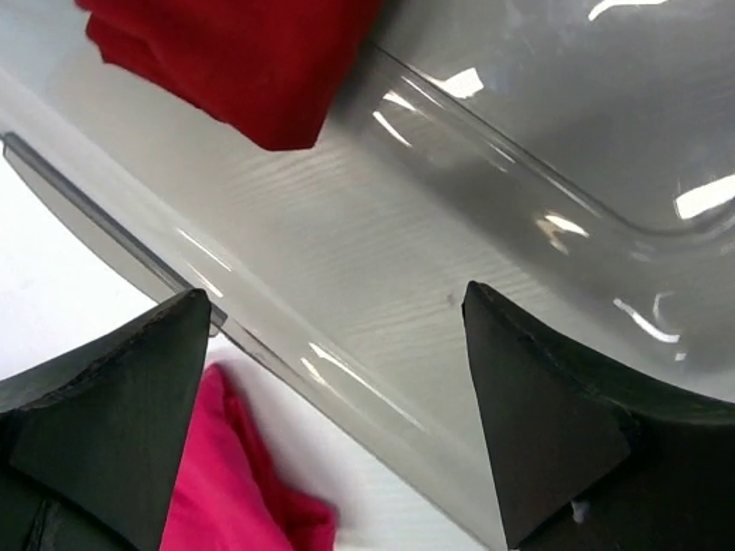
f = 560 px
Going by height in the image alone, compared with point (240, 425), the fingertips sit higher.
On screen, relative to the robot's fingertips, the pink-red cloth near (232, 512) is lower.
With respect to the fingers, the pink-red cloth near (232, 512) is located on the left.
